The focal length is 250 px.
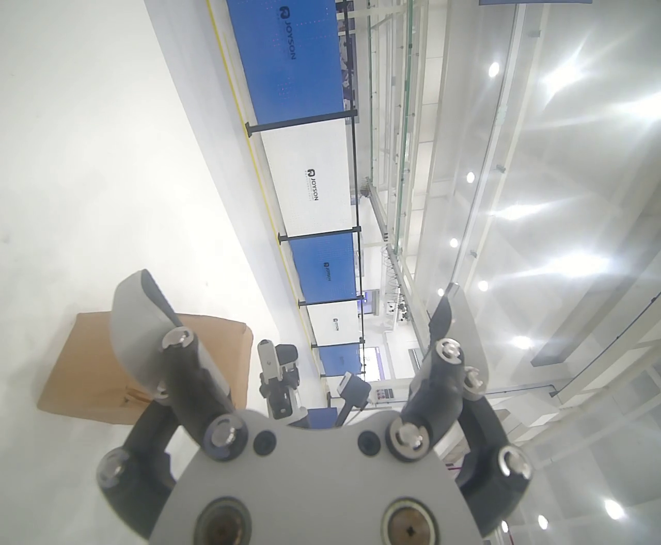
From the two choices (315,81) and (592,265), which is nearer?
(315,81)

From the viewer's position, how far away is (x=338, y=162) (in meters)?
2.863

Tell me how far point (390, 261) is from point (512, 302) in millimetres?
3091

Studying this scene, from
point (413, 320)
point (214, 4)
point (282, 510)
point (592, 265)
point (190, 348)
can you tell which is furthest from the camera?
point (413, 320)

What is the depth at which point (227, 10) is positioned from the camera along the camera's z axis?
232.9cm

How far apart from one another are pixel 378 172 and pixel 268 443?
7.060 m

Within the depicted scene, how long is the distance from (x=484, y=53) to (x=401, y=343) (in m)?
6.709

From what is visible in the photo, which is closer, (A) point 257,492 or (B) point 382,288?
(A) point 257,492

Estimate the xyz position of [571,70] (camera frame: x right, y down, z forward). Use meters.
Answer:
(3.414, -2.746, 2.928)

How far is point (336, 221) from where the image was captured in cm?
340.5

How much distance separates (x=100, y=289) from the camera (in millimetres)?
233

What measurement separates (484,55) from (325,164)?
3492 mm

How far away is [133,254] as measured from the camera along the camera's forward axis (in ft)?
0.914

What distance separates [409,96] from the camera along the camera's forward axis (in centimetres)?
485.5

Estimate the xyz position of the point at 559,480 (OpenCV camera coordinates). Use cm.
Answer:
(477.8, 418.0, 437.7)

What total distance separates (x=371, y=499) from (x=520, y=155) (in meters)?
5.551

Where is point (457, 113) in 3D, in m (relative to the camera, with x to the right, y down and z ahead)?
(2.628, -3.066, 4.600)

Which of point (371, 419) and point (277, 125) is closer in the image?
point (371, 419)

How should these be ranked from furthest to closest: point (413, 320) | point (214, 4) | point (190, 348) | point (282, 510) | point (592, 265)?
point (413, 320) > point (592, 265) > point (214, 4) > point (190, 348) > point (282, 510)

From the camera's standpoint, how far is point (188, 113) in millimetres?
1648

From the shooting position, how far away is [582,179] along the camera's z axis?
343.3 centimetres

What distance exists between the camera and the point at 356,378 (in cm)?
33.0

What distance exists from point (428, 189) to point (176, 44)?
5670 mm
